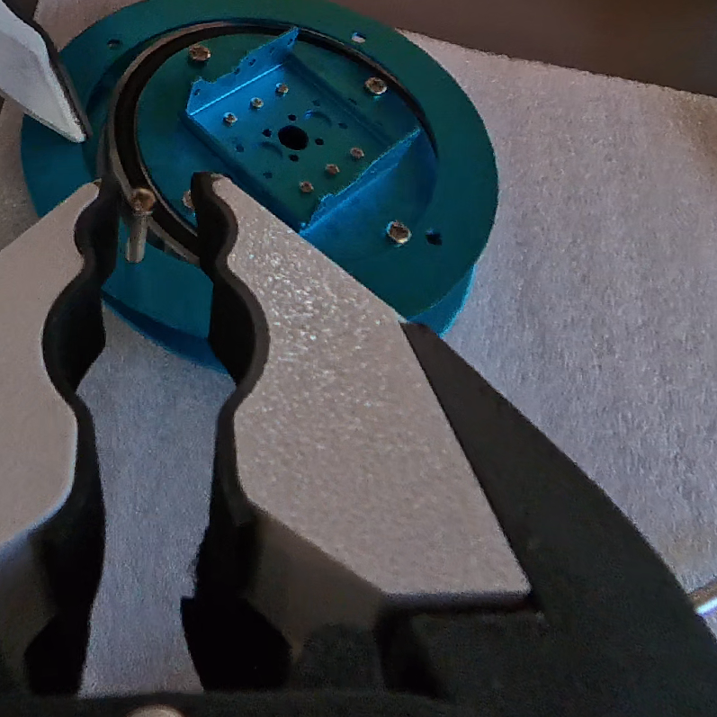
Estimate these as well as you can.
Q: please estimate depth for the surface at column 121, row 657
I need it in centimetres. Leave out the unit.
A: 14.7
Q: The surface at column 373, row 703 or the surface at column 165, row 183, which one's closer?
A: surface at column 373, row 703
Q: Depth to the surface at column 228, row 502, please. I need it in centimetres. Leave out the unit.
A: 7.5
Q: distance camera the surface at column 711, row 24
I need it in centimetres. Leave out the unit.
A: 29.3
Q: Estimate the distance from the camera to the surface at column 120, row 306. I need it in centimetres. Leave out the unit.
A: 15.3
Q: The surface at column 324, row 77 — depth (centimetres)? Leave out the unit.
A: 19.1
